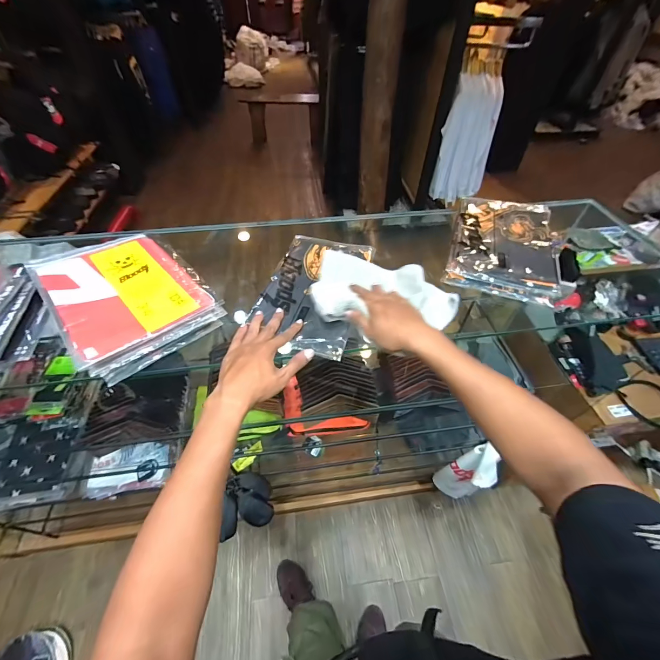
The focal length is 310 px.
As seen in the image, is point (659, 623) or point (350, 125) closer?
point (659, 623)

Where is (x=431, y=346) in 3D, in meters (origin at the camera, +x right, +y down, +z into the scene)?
(0.140, 0.023, 0.431)

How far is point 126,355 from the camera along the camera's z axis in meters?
0.451

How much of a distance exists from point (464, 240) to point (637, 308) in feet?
2.917

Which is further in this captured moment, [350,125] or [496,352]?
[350,125]

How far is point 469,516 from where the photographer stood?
135.8cm

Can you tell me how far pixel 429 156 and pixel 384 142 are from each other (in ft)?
1.279

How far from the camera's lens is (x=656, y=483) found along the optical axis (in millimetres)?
1397

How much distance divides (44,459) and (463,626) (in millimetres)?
1517

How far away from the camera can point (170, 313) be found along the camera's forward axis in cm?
49.8

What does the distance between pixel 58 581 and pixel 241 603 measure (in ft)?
2.394

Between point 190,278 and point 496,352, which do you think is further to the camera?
point 496,352

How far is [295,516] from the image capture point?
135.3 centimetres

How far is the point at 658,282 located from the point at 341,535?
147.2 centimetres

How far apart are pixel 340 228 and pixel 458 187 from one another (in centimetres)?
98.7

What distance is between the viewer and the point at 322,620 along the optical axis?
941mm

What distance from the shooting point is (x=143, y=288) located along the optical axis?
53.7 cm

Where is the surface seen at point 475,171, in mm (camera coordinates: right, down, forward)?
(1049, -1147, 2264)

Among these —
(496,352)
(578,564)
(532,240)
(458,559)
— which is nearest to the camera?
(578,564)

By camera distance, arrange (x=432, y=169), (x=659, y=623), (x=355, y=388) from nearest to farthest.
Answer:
1. (x=659, y=623)
2. (x=355, y=388)
3. (x=432, y=169)

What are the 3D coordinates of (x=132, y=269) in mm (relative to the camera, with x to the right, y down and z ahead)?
(-359, -109, 568)

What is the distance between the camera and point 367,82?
196.2 centimetres

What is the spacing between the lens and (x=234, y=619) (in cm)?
115.6
